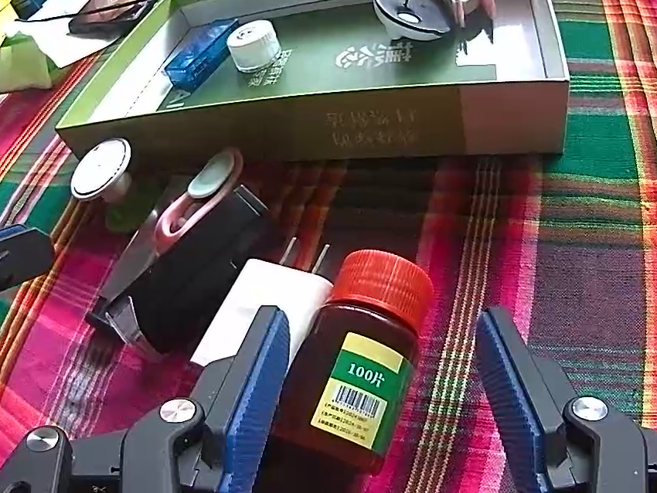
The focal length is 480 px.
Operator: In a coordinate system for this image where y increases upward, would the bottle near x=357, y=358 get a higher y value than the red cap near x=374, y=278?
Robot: no
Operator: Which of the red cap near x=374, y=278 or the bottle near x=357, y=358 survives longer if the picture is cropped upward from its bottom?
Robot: the red cap
